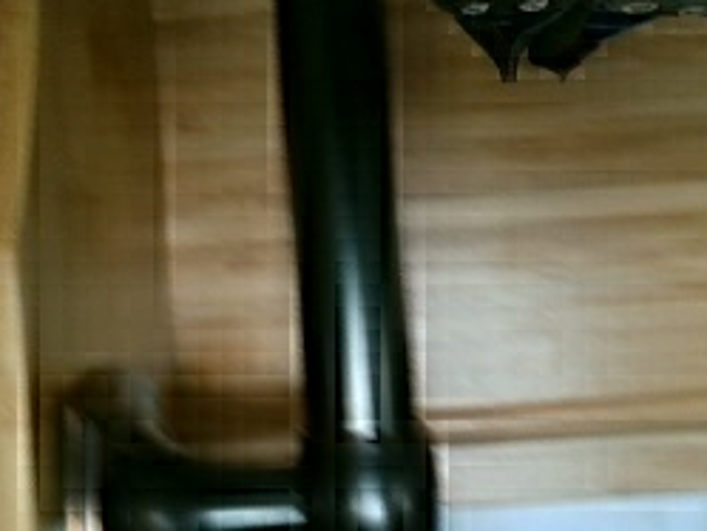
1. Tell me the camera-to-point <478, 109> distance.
223 mm
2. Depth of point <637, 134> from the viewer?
221 mm
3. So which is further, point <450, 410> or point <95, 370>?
Point <450, 410>
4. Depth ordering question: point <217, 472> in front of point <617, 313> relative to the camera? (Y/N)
Y
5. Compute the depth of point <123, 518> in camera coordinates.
155 mm
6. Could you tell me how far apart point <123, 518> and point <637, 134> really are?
151 mm
